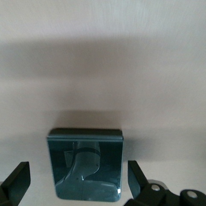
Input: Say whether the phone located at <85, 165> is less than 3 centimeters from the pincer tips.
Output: Yes
